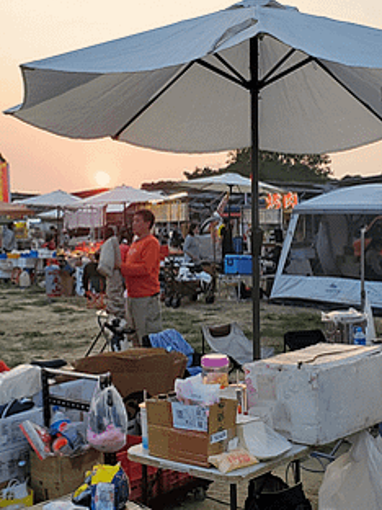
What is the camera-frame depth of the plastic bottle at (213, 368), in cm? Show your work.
Edges: (221, 353), (221, 388)
Actual size across the line of sight ≈ 19.9 cm
Size in the image = 388 - 353 = 35 px
Focal length ≈ 650 px
Depth = focal length · actual size / size in the image = 650 · 19.9 / 35 = 369.6 cm
